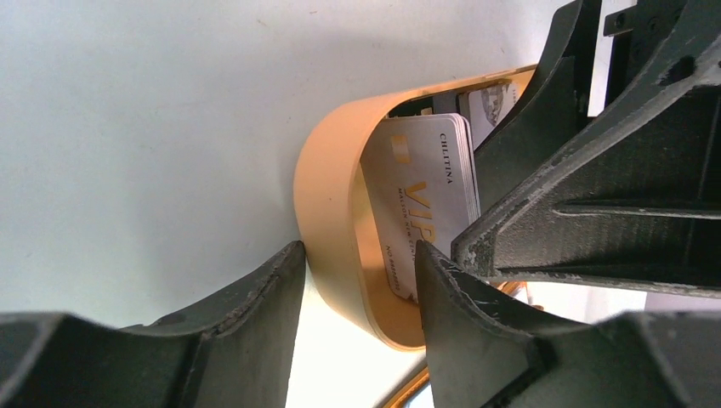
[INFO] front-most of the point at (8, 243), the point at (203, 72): the point at (8, 243)
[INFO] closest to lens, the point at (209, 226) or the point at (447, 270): the point at (447, 270)
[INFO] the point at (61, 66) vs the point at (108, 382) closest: the point at (108, 382)
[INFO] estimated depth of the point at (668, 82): 3.8 in
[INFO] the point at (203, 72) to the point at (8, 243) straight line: 2.9 in
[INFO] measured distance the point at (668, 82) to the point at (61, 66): 6.4 in
